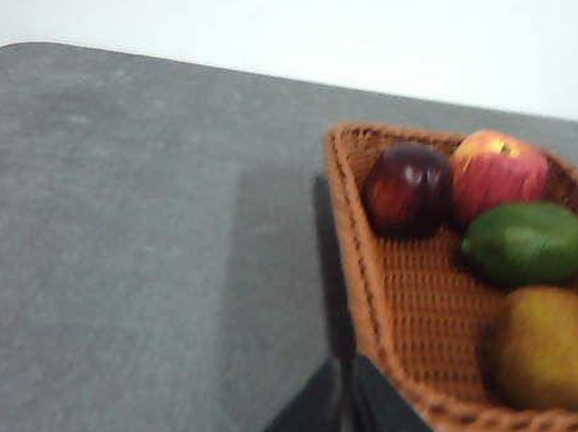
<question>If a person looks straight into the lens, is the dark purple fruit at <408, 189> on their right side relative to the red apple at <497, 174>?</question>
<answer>yes</answer>
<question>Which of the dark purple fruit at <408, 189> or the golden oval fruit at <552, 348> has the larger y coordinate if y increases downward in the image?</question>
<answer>the golden oval fruit</answer>
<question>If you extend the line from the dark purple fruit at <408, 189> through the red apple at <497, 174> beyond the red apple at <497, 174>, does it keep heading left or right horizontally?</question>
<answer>right</answer>
